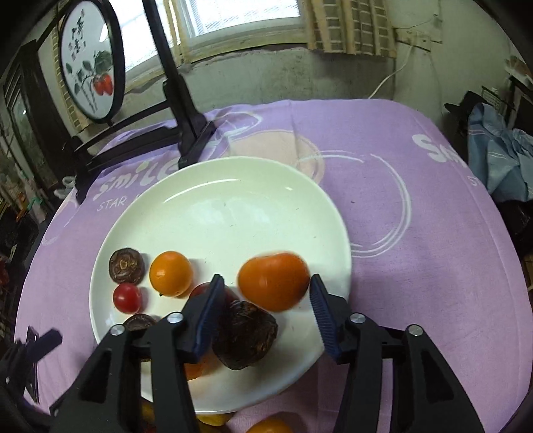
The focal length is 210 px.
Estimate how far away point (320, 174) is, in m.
0.22
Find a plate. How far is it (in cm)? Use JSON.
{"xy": [234, 207], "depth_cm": 21.8}
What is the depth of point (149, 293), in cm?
17.0
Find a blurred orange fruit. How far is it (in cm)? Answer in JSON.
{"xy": [274, 280], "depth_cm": 12.0}
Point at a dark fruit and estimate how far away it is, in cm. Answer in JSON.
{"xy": [245, 334], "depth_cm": 10.4}
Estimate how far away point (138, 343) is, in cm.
6.1
